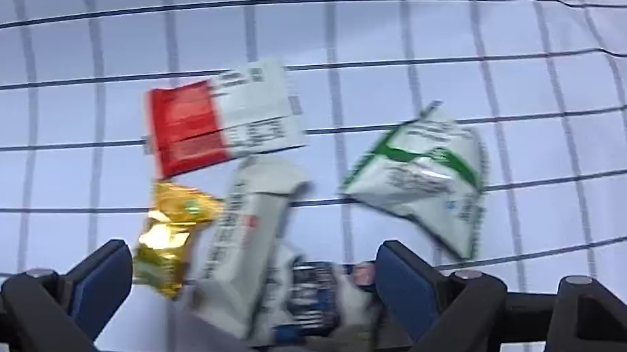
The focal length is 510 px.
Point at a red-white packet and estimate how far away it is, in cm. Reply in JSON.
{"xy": [217, 122], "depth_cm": 24.2}
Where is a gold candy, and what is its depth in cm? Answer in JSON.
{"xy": [171, 236], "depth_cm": 22.0}
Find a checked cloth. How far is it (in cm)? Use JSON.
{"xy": [584, 102], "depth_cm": 23.4}
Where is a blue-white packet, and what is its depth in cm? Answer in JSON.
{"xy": [313, 302], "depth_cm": 19.2}
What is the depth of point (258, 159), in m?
0.235
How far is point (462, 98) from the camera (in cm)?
24.5
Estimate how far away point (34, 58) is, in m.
0.260
